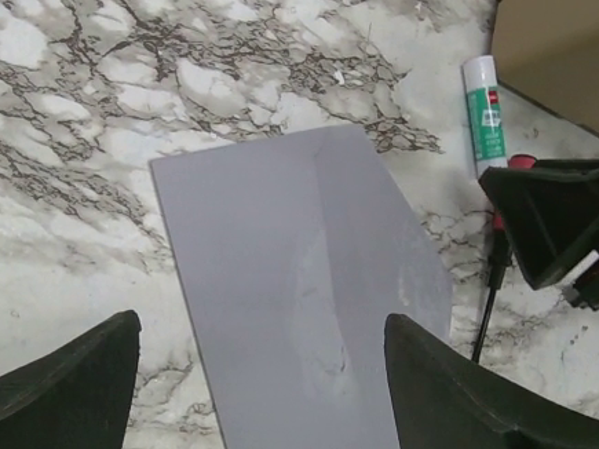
Measured against the claw, the green glue stick lies right.
The approach-axis offset between the TCP and the green glue stick is 0.242 m.
